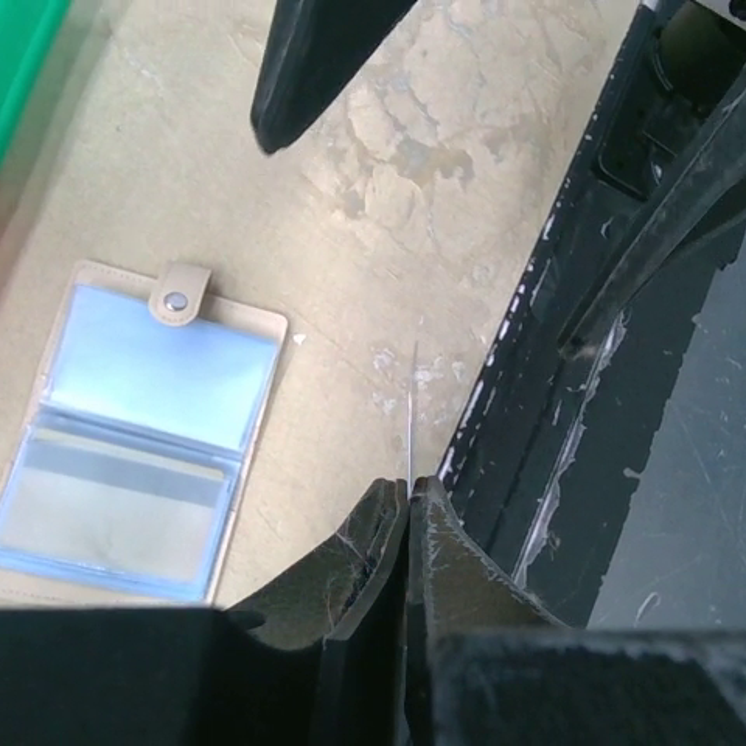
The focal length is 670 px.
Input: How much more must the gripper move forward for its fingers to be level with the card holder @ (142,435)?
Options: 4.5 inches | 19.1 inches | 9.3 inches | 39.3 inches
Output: 4.5 inches
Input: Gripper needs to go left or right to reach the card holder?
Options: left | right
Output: left
